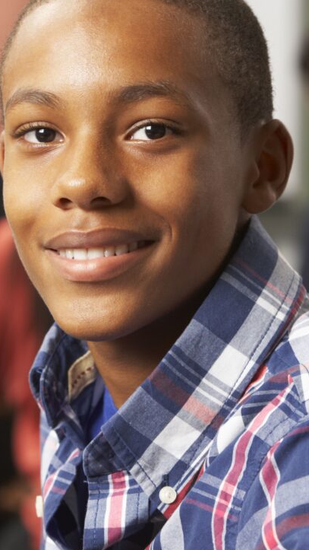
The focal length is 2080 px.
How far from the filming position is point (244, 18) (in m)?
1.66

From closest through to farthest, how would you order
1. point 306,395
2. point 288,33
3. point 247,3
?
point 306,395, point 247,3, point 288,33

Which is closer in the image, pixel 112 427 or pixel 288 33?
pixel 112 427

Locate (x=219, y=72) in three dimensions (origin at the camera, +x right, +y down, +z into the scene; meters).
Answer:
(0.05, -0.15, 1.57)

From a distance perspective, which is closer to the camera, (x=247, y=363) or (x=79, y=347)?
(x=247, y=363)

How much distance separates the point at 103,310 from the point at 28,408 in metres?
2.57

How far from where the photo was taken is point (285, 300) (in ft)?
5.26

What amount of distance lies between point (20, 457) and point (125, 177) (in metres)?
2.58

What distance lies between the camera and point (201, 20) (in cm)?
157

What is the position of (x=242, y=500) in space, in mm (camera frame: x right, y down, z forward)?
(60, 154, 1427)

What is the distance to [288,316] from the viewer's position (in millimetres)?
1586

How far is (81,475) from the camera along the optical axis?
1726 millimetres

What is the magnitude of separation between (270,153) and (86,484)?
0.31m

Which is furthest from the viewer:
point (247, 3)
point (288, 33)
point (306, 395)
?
point (288, 33)

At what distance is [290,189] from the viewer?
828 centimetres

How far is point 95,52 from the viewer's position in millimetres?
1495

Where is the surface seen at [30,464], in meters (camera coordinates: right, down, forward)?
(-0.24, 0.36, 4.00)

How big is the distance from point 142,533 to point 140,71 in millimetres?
353

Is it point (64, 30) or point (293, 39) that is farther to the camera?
point (293, 39)

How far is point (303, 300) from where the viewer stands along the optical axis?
164 centimetres

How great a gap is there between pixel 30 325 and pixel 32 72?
2.78 meters

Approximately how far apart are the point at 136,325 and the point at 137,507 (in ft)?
0.45

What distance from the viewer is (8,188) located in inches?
65.8
